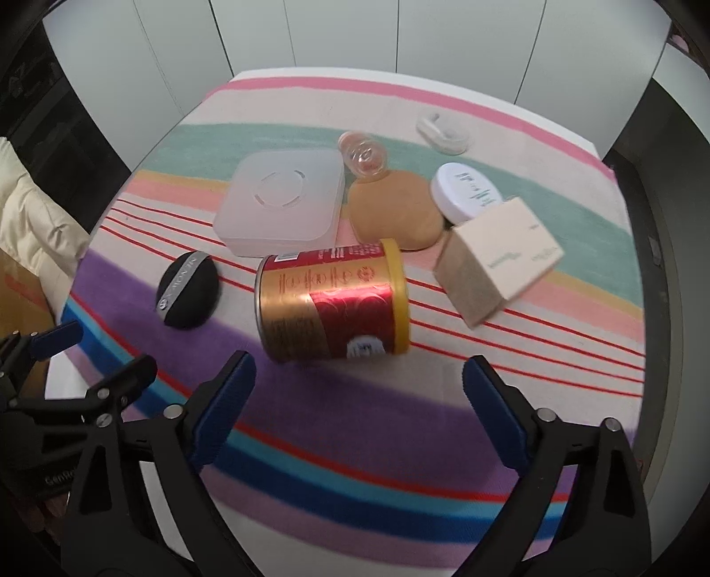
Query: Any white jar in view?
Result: yes
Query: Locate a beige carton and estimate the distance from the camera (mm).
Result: [495, 262], 113 mm
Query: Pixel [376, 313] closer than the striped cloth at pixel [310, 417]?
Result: yes
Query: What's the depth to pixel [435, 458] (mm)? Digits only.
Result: 123
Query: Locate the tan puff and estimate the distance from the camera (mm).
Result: [396, 213], 167 mm
